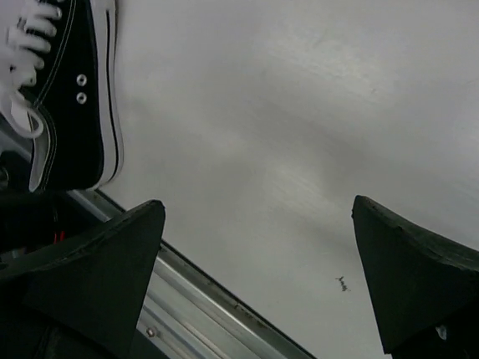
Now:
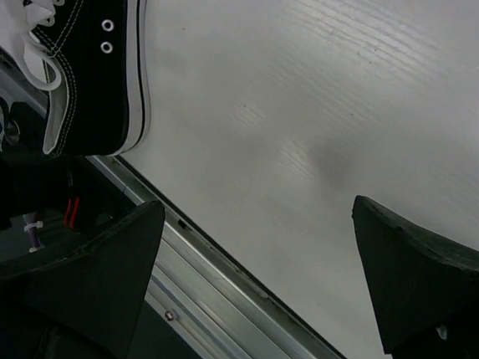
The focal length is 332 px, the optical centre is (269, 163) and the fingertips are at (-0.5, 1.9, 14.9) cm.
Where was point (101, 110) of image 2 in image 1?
[79, 150]
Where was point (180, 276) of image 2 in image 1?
[158, 294]
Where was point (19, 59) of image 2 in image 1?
[7, 114]
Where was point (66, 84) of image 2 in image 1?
[47, 130]
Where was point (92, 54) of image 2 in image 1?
[69, 105]
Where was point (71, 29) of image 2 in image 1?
[51, 85]
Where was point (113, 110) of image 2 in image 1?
[89, 150]
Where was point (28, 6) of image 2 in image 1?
[13, 71]
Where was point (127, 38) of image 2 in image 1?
[99, 88]
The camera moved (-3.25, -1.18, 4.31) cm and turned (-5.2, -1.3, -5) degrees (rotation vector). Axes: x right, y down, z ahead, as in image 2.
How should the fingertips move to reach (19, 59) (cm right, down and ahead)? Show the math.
Same point in image 1: (7, 114)
Lens distortion: small
With the camera's turn undone = (7, 114) rotated by (5.2, 1.3, 5) degrees = (20, 61)
Shift in y = 61 - 59 = 2 px, too small to triangulate
Estimated depth ≈ 22.9 cm
Right of the camera ≈ -17.5 cm
Down from the camera ≈ -7.2 cm
From the fingertips = (right, down, depth) - fingertips = (-17.5, -7.2, 22.9) - (-0.5, 1.9, 14.9) = (-17.0, -9.1, 8.0) cm
If I closed now, would that point be between the fingertips? no
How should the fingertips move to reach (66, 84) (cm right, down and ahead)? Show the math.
Same point in image 1: (47, 130)
Lens distortion: small
With the camera's turn undone = (47, 130) rotated by (5.2, 1.3, 5) degrees = (59, 81)
Shift in x = 59 - 66 = -7 px, too small to triangulate
Estimated depth ≈ 24.3 cm
Right of the camera ≈ -15.1 cm
Down from the camera ≈ -5.9 cm
From the fingertips = (right, down, depth) - fingertips = (-15.1, -5.9, 24.3) - (-0.5, 1.9, 14.9) = (-14.6, -7.8, 9.4) cm
If I closed now, would that point be between the fingertips? no
